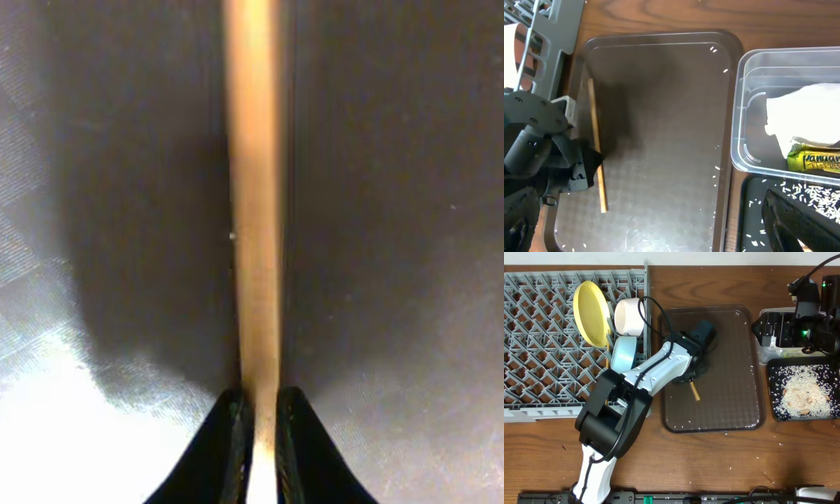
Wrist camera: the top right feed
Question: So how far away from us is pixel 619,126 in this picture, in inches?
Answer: I'd estimate 15.2 inches.

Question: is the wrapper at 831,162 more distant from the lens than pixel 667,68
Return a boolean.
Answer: false

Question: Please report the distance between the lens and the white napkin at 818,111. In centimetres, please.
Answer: Roughly 29.7 centimetres from the viewpoint.

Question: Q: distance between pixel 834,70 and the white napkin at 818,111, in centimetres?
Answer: approx 5.9 centimetres

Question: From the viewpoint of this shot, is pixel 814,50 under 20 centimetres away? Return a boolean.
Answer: false

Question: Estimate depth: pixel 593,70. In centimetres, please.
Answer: Somewhere near 41.5 centimetres.

